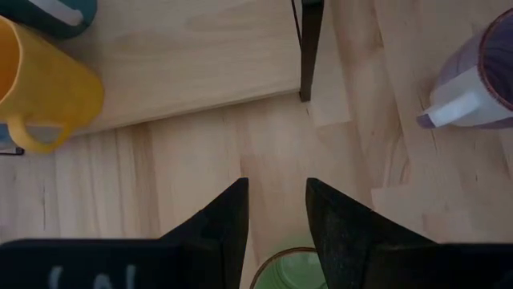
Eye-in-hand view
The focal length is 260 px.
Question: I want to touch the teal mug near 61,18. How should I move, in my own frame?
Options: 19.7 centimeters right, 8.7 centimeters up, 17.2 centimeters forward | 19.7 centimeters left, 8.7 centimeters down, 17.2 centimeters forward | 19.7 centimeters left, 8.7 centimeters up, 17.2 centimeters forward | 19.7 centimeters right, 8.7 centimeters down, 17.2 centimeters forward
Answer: 19.7 centimeters left, 8.7 centimeters up, 17.2 centimeters forward

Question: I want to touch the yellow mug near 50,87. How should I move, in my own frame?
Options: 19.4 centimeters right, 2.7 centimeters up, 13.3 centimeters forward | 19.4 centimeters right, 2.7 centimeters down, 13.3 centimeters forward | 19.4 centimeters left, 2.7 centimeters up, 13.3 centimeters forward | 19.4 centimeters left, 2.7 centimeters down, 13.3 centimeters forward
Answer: 19.4 centimeters left, 2.7 centimeters up, 13.3 centimeters forward

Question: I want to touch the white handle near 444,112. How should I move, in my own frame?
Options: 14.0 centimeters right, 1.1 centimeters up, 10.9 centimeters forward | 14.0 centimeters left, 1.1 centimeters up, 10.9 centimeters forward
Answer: 14.0 centimeters right, 1.1 centimeters up, 10.9 centimeters forward

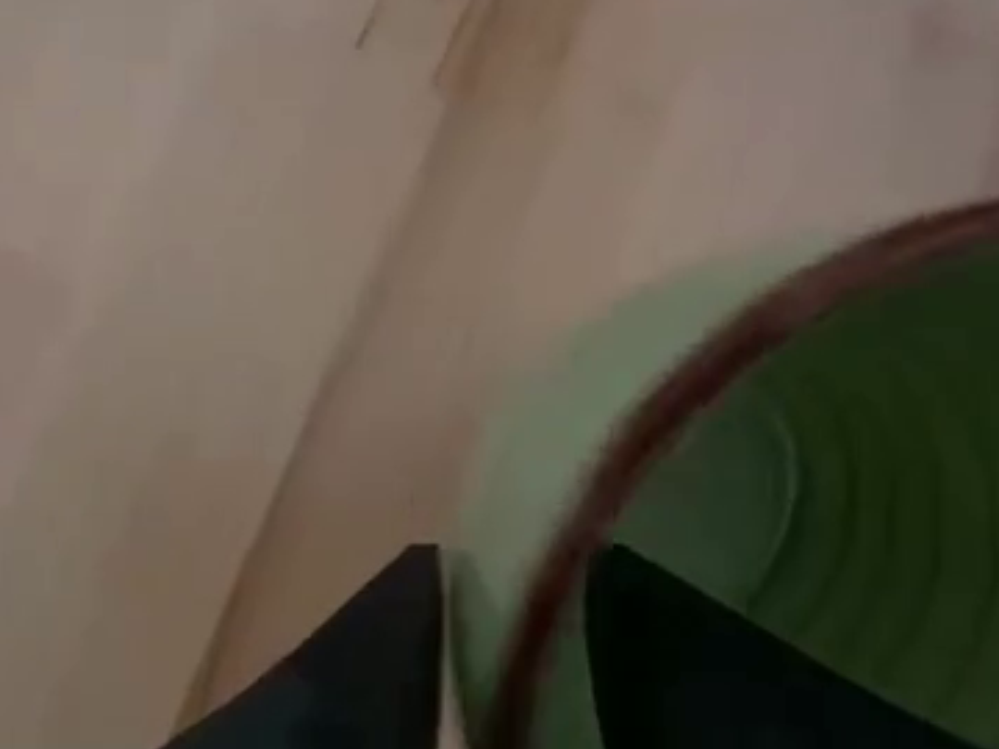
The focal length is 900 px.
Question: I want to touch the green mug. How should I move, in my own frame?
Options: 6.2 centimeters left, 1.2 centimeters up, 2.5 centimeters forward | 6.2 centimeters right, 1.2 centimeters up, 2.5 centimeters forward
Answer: 6.2 centimeters right, 1.2 centimeters up, 2.5 centimeters forward

